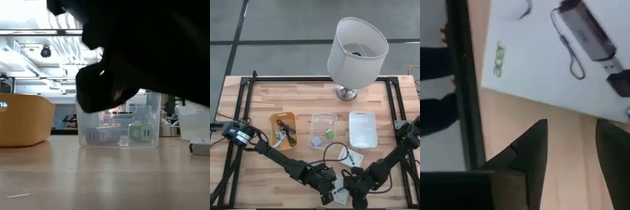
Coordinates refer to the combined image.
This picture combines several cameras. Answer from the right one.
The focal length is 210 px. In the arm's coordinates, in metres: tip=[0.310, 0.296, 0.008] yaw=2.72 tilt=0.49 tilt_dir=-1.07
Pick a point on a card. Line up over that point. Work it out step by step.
Card: pixel (608, 52)
Where the gripper would land: (582, 126)
Error right in the image: about 0.014 m
Error up in the image: about 0.042 m
Image right, in the arm's axes = (cos(yaw), sin(yaw)) = (cos(2.72), sin(2.72)) = (-0.912, 0.409)
Image up, in the arm's axes = (-sin(yaw), cos(yaw)) = (-0.409, -0.912)
Move = error right * image right + error up * image up = 0.014 * (-0.912, 0.409) + 0.042 * (-0.409, -0.912) = (-0.030, -0.033) m
New position = tip + move = (0.310, 0.296) + (-0.030, -0.033) = (0.280, 0.263) m
Length of the move = sqrt((-0.030)^2 + (-0.033)^2) = 0.045 m
Lined up before the move (within 0.02 m)? 0.045 >= 0.02, so no
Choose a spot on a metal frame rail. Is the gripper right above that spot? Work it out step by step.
Metal frame rail: pixel (458, 76)
Where the gripper would land: (582, 126)
Error right in the image: about -0.091 m
Error up in the image: about 0.029 m
Image right, in the arm's axes = (cos(yaw), sin(yaw)) = (cos(2.72), sin(2.72)) = (-0.912, 0.409)
Image up, in the arm's axes = (-sin(yaw), cos(yaw)) = (-0.409, -0.912)
Move = error right * image right + error up * image up = -0.091 * (-0.912, 0.409) + 0.029 * (-0.409, -0.912) = (0.071, -0.064) m
New position = tip + move = (0.310, 0.296) + (0.071, -0.064) = (0.381, 0.232) m
Length of the move = sqrt(0.071^2 + (-0.064)^2) = 0.096 m
Lined up (within 0.02 m)? 0.096 >= 0.02, so no
